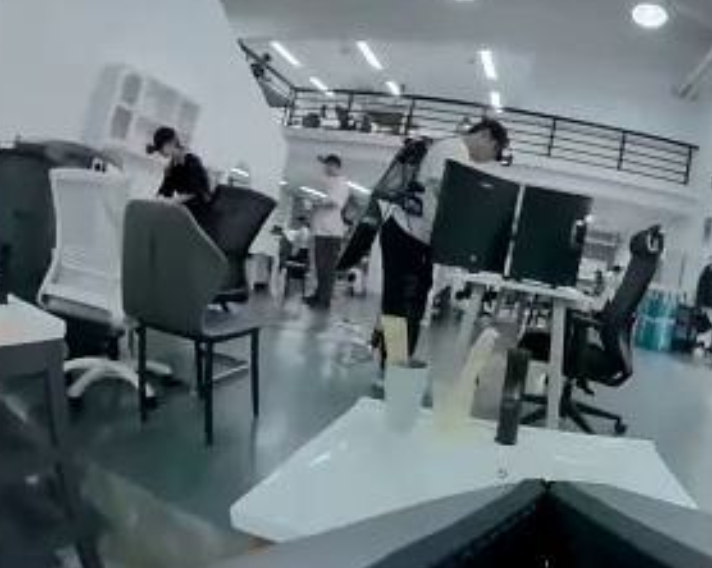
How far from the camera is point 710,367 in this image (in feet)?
9.65

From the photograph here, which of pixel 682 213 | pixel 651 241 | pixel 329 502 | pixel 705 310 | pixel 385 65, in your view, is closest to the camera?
pixel 329 502

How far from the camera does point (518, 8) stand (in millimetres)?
5024

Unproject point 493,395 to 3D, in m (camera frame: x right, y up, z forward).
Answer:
(0.754, -0.656, 2.109)

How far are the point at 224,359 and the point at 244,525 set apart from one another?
81.90 inches

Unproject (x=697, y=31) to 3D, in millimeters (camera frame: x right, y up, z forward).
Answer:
(4652, 4145, 3743)

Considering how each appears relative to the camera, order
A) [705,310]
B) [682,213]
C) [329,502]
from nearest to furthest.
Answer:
[329,502] < [705,310] < [682,213]

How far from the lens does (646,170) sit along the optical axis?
4573mm

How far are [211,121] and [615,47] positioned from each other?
563.8 centimetres

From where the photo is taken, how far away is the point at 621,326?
1417 mm

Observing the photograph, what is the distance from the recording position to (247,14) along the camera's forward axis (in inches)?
264.38

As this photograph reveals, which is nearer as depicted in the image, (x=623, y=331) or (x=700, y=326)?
(x=623, y=331)

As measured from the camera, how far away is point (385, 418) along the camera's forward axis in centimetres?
69.6

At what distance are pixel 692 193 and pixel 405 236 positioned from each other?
16.998ft

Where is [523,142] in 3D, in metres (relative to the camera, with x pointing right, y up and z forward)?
(2.455, 2.306, 5.538)

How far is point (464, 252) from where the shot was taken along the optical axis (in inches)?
64.49

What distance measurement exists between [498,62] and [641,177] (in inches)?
122.95

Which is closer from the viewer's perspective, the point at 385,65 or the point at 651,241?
the point at 651,241

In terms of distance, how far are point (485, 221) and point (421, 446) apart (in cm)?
125.7

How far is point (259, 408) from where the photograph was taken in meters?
1.82

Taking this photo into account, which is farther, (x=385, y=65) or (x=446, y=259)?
(x=385, y=65)

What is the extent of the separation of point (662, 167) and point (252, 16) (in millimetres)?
7450

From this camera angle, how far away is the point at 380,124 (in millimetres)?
6670
